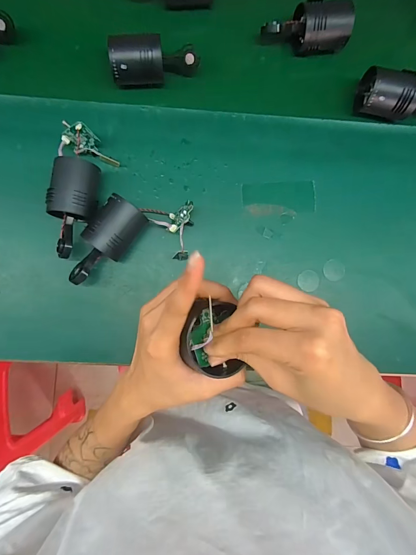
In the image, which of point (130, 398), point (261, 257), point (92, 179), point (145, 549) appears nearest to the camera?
point (145, 549)

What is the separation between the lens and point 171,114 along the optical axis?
42.1 centimetres

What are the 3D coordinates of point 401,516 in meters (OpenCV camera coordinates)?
(0.136, 0.168, 0.230)

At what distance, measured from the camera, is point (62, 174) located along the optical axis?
1.182 feet

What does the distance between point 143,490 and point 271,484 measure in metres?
0.098

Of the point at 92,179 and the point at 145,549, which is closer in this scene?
the point at 145,549

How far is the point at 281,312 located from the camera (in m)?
0.198

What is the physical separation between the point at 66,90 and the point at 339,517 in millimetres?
890

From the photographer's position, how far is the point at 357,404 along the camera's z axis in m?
0.219

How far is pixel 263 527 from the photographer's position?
215mm

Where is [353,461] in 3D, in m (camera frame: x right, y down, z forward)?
(0.127, 0.160, 0.282)

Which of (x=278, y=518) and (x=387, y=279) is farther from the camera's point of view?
(x=387, y=279)

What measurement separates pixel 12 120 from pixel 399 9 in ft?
3.101

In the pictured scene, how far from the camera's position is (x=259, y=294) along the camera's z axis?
211 millimetres

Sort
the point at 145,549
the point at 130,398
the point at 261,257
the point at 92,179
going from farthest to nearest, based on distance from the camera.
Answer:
the point at 261,257, the point at 92,179, the point at 130,398, the point at 145,549

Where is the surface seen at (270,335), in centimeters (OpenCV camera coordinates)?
(3.8, 3.5, 19.3)

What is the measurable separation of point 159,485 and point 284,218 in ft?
1.090

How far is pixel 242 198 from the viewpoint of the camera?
0.427m

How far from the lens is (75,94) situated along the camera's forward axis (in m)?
0.737

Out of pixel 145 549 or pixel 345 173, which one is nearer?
pixel 145 549

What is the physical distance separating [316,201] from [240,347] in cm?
30.4

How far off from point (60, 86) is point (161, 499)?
82.1cm

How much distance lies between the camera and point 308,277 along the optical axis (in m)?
0.426
